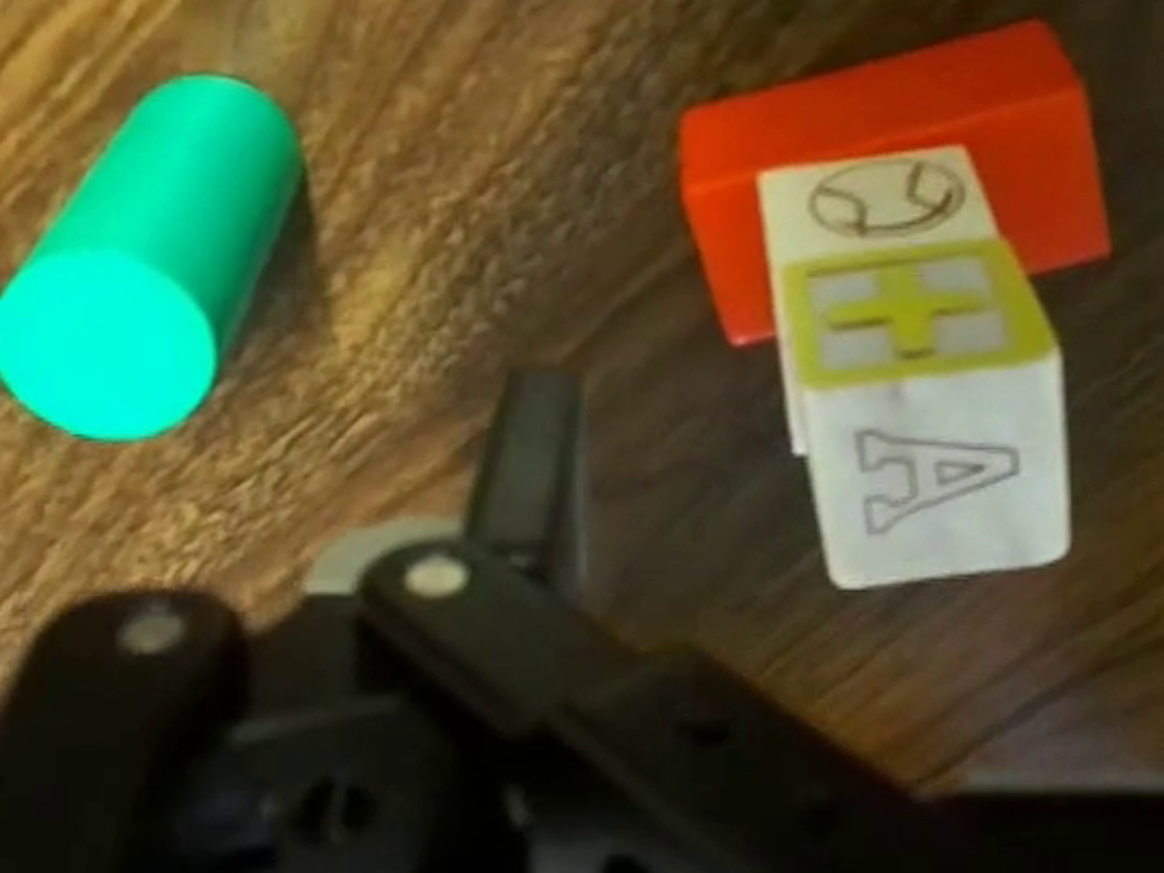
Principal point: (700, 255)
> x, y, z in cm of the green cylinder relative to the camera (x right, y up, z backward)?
[-7.4, -0.7, -20.1]
